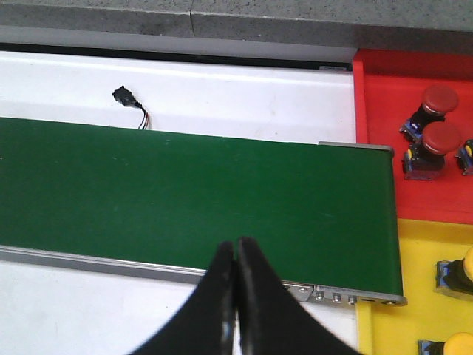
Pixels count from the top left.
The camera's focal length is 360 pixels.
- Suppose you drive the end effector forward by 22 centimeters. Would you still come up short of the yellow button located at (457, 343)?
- no
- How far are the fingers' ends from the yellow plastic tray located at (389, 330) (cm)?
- about 30.6 centimeters
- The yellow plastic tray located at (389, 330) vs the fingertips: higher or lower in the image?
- lower
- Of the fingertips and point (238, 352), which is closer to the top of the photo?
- the fingertips
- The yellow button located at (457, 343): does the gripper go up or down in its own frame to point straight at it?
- down
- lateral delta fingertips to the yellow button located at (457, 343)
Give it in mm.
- right by 172 millimeters
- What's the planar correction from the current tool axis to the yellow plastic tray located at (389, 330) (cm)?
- right by 14.9 centimeters and down by 20.1 centimeters
